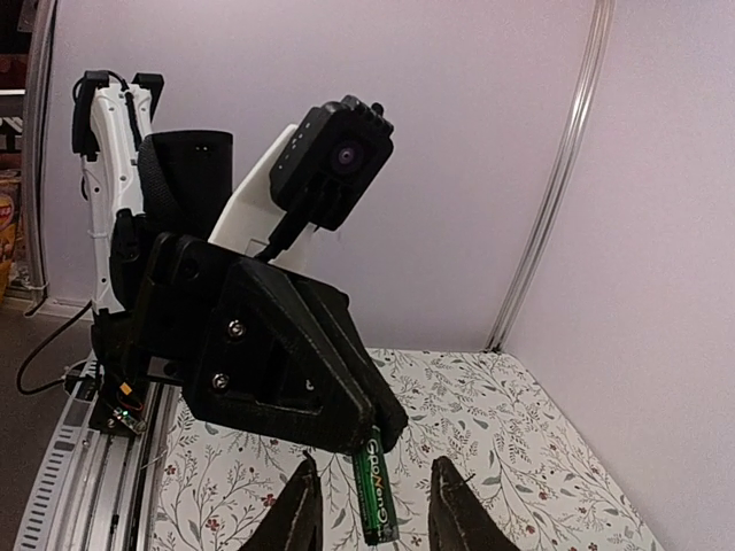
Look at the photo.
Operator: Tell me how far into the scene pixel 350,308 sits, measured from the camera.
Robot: 79.7cm
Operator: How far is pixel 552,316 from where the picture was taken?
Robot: 77.3cm
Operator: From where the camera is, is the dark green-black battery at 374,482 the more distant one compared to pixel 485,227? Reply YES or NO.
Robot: NO
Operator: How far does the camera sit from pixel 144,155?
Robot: 19.4cm
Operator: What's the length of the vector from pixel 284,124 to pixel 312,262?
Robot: 25.9cm
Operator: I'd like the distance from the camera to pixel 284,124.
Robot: 60.7cm
